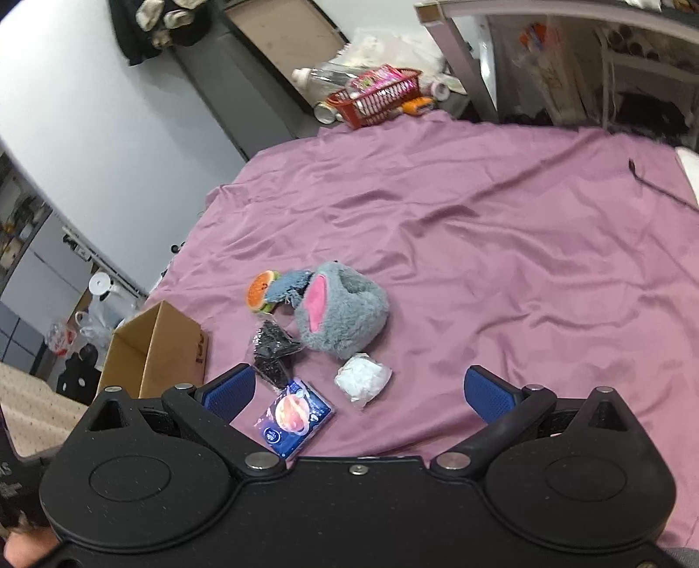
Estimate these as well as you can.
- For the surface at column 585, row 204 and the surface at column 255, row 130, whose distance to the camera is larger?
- the surface at column 255, row 130
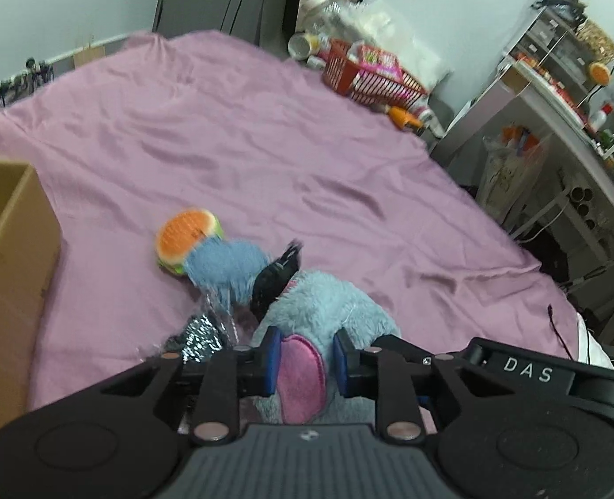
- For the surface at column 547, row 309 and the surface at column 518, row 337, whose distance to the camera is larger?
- the surface at column 547, row 309
